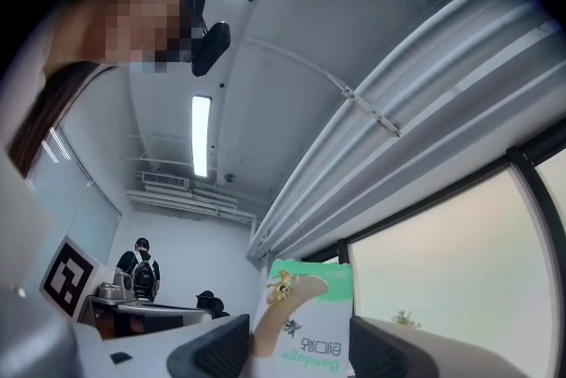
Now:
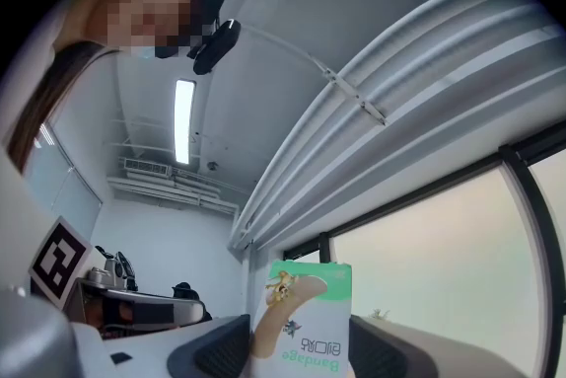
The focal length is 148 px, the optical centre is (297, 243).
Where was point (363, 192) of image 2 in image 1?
[380, 201]
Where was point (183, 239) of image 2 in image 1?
[203, 248]
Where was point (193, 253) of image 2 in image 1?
[213, 261]
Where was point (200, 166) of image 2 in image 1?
[217, 178]
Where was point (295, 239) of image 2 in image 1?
[313, 246]
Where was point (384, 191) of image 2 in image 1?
[399, 199]
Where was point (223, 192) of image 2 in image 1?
[240, 203]
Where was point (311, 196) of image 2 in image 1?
[328, 205]
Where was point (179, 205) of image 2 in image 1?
[198, 216]
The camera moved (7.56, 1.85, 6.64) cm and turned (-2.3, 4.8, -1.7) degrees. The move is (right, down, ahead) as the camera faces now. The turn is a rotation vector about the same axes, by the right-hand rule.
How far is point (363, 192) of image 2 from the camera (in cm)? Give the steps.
In image 1: (380, 201)
Lens distortion: too large to triangulate
Depth ≈ 94.6 cm
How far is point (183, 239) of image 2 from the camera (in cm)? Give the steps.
In image 1: (203, 248)
Lens distortion: too large to triangulate
Depth ≈ 243.6 cm
